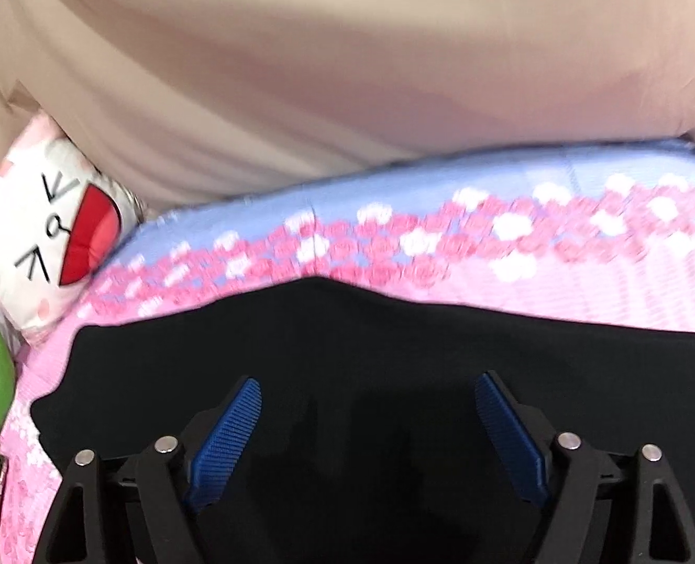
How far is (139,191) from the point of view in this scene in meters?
0.448

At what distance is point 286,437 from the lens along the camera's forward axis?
158mm

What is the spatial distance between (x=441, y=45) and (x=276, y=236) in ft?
0.824

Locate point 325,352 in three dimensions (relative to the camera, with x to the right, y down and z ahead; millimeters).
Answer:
(-13, 42, 189)

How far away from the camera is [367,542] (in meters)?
0.108

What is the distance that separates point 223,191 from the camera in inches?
16.96

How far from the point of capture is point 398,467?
0.132m

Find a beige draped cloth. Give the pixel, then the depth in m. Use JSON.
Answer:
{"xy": [368, 79], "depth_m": 0.245}

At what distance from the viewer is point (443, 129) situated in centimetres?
29.6

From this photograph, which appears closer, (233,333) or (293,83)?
(233,333)

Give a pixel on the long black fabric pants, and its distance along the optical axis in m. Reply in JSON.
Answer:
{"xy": [368, 367], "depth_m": 0.176}

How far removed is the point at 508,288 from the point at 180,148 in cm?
40.9

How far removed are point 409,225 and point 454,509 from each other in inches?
9.33

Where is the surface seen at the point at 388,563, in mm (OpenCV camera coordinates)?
(15, 122, 99)

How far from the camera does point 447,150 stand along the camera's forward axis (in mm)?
334

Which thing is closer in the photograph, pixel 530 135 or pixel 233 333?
pixel 233 333

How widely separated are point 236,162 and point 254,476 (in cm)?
35.8

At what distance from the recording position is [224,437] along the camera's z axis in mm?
84

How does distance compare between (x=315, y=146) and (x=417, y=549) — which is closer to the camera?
(x=417, y=549)
